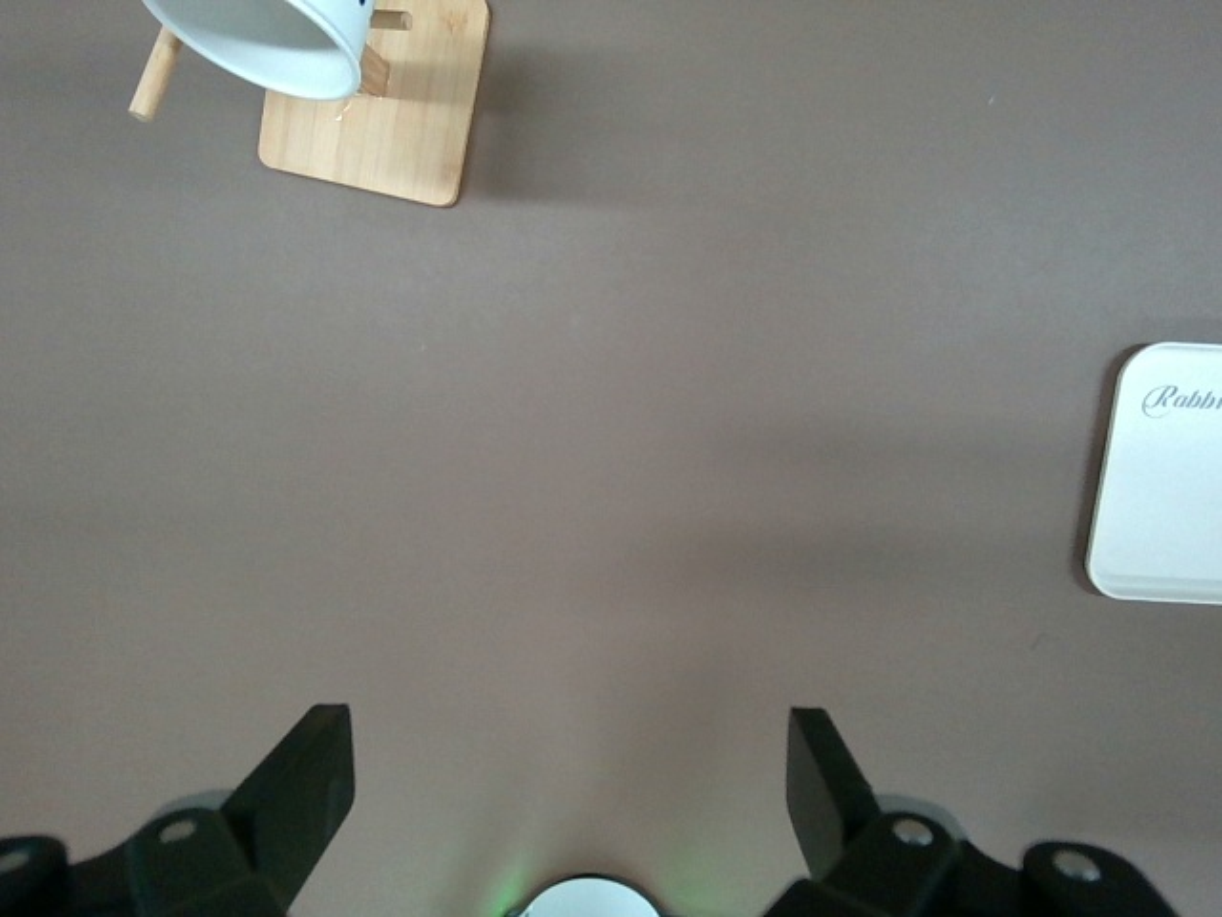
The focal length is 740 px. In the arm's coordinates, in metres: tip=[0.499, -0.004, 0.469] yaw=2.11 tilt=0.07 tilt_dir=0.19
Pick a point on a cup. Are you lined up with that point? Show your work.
Cup: at (258, 41)
Spot straight below the gripper: (618, 454)
Gap right in the picture ≈ -0.168 m
Gap up in the picture ≈ 0.241 m
Picture right, in the arm's axes = (cos(yaw), sin(yaw)) = (cos(2.11), sin(2.11)) = (-0.513, 0.858)
Picture up, in the arm's axes = (-sin(yaw), cos(yaw)) = (-0.858, -0.513)
Move = gap right × picture right + gap up × picture up = -0.168 × (-0.513, 0.858) + 0.241 × (-0.858, -0.513) = (-0.121, -0.268) m
New position = tip + move = (0.499, -0.004) + (-0.121, -0.268) = (0.378, -0.272) m
Length of the move = √((-0.121)² + (-0.268)²) = 0.294 m
Lined up (within 0.02 m)? 0.294 ≥ 0.02, so no
